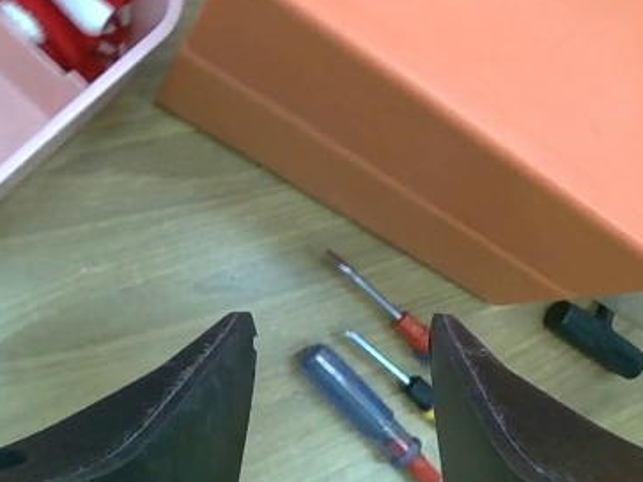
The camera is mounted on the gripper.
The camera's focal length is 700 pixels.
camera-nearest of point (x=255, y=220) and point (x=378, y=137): point (x=378, y=137)
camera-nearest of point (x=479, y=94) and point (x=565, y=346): point (x=479, y=94)
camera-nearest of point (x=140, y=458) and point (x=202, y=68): point (x=140, y=458)
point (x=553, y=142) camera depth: 10.7 inches
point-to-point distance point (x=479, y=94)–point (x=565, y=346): 9.5 inches
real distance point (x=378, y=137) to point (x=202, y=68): 3.2 inches
